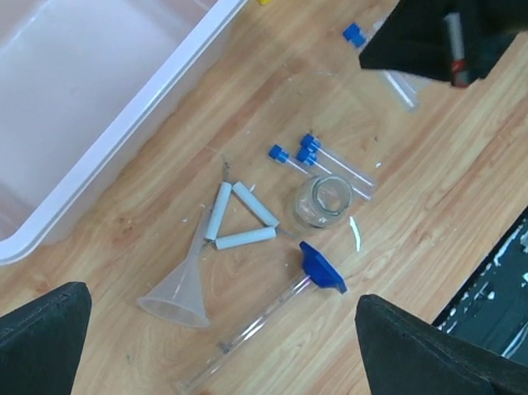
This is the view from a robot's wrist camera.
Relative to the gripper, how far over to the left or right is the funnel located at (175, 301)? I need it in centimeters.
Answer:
left: 4.0 centimeters
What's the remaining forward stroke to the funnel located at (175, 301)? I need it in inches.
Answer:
~4.8 inches
